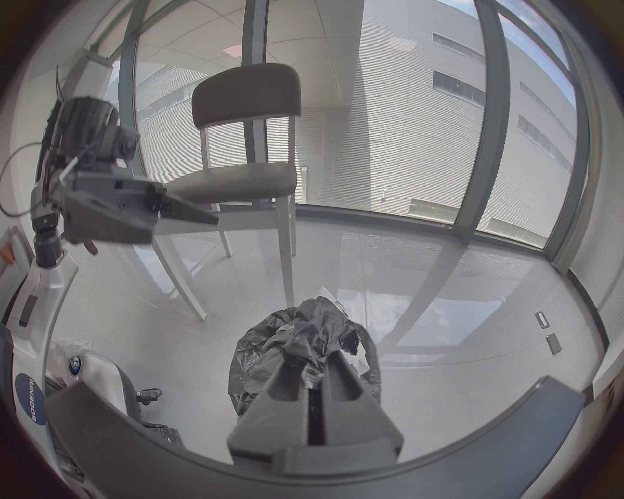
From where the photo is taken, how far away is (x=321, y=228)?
1043 mm

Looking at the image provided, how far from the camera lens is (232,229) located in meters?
0.315

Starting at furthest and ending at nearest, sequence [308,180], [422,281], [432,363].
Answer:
1. [308,180]
2. [422,281]
3. [432,363]

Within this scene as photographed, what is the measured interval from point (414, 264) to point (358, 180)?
2.044ft

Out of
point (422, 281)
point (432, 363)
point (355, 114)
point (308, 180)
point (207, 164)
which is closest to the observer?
point (432, 363)

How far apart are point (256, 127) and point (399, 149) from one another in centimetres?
87.7

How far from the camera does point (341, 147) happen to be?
931 millimetres

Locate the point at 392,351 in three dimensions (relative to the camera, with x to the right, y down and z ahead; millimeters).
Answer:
(249, 318, 444)

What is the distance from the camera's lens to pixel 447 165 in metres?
0.839

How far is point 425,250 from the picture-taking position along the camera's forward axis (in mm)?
880

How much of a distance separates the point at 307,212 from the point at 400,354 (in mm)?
958

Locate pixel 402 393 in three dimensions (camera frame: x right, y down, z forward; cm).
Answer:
(24.7, 39.6, 33.5)

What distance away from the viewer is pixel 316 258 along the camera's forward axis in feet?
2.669

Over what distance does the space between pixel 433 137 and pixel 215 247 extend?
4.794ft

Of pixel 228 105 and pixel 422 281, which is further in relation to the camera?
pixel 422 281

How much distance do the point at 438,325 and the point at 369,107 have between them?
1.153 m

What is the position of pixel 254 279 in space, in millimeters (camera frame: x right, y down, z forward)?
(-247, 125, 688)

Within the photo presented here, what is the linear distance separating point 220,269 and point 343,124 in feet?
3.442

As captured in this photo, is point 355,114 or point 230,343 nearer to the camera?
point 230,343

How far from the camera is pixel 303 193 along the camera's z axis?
44.84 inches

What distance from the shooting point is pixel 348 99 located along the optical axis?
0.764m

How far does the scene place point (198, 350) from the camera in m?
0.419

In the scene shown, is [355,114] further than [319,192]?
No
